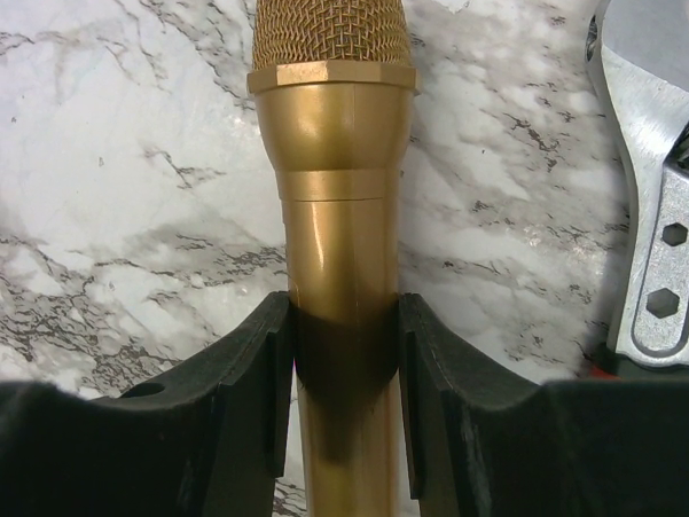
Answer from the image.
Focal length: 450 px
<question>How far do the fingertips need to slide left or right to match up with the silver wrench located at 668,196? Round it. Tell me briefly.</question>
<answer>9 cm to the right, roughly.</answer>
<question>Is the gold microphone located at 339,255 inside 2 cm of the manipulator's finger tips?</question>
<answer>no</answer>
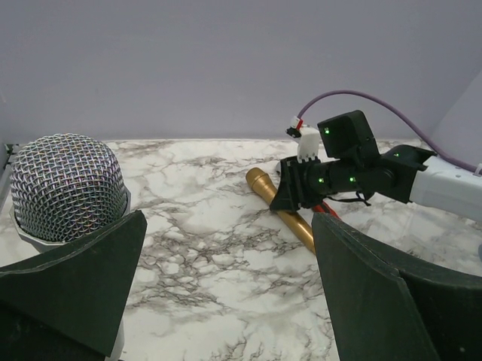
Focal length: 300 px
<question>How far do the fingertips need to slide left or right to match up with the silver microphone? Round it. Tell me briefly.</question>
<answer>6 cm to the left, roughly.</answer>
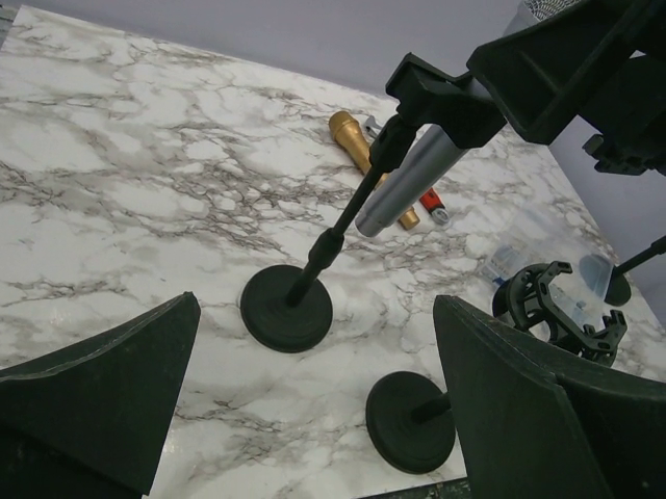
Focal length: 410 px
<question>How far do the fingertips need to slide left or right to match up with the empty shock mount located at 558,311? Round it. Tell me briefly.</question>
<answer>19 cm to the right, roughly.</answer>
